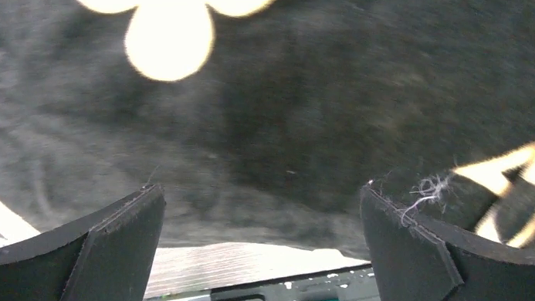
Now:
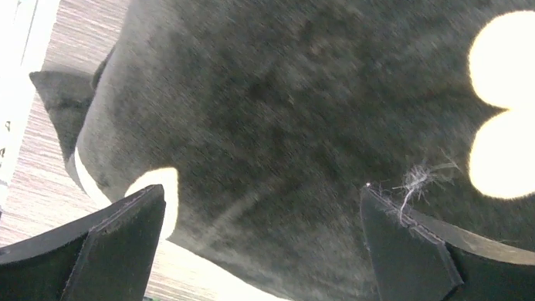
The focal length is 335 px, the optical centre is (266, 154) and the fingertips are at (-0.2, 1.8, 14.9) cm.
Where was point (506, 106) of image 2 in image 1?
[134, 4]
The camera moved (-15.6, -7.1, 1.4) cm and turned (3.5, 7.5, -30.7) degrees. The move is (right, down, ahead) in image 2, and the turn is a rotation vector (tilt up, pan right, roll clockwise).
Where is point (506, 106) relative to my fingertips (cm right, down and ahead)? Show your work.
Same point in image 1: (134, 4)
Lens distortion: small
Corrected for the turn = (134, 4) rotated by (-3.5, -7.5, 30.7) degrees = (181, -37)
Disparity in x = 181 − 506 = -325 px
Pixels from centre = 181 − 266 = -85 px
Depth = (focal length × move right − pixels from centre × move ahead) ÷ disparity = (335 × (-15.6) − (-85) × 1.4) ÷ (-325) = (-5226 − (-119)) ÷ (-325) = -5107 ÷ (-325) = 15.7 cm
Right of the camera ≈ 11.4 cm
Down from the camera ≈ -2.3 cm
Offset = (right, down, depth) − fingertips = (11.4, -2.3, 15.7) − (-0.2, 1.8, 14.9) = (11.6, -4.1, 0.8) cm
Would the fingertips close on that exact spot? no
